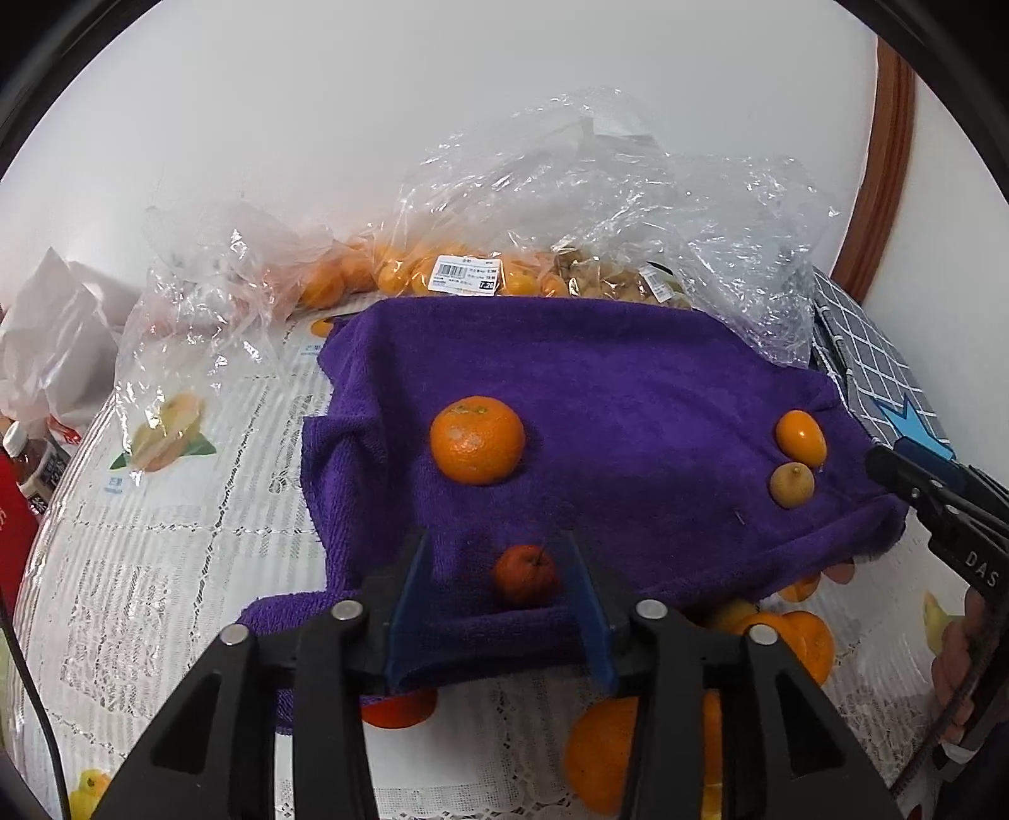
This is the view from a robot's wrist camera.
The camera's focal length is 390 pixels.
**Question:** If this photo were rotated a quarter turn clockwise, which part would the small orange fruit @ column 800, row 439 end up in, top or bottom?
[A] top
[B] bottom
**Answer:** [B]

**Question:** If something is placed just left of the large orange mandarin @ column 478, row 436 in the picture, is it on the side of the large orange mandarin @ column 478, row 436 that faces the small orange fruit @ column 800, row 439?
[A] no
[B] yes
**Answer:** [A]

